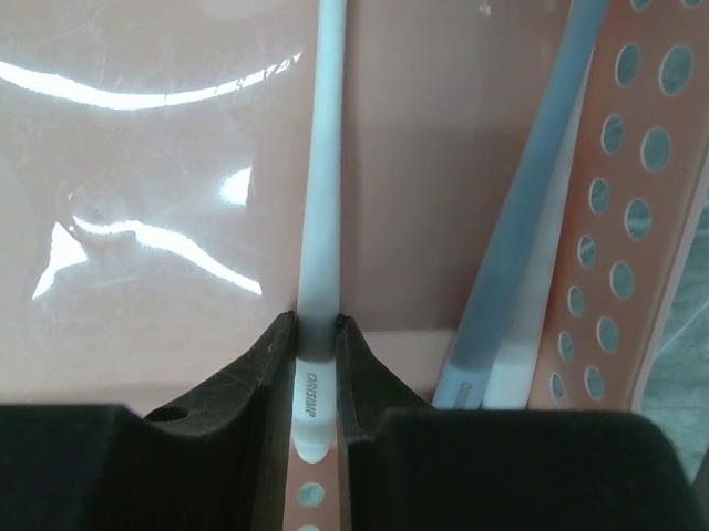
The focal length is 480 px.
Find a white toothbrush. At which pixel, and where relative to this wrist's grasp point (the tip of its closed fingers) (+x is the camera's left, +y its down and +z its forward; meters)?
[324,199], offset (-0.004, -0.036, -0.017)

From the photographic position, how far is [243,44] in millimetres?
117

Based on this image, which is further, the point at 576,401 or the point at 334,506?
the point at 334,506

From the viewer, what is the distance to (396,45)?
0.118m

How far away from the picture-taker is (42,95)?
122 millimetres

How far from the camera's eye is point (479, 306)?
0.478ft

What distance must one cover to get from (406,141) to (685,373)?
13.1cm

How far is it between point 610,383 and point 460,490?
103 mm

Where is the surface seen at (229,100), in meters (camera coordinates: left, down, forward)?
(0.033, -0.043, 0.123)

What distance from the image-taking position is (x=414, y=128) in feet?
0.418

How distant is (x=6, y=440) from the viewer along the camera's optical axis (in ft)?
0.102

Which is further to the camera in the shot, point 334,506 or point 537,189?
point 334,506

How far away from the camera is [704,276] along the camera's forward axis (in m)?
0.154

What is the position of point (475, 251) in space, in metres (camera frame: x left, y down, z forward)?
(-0.036, -0.004, 0.144)

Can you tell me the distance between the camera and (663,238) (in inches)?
3.83

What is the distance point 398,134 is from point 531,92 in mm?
35

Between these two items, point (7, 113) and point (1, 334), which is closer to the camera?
point (7, 113)
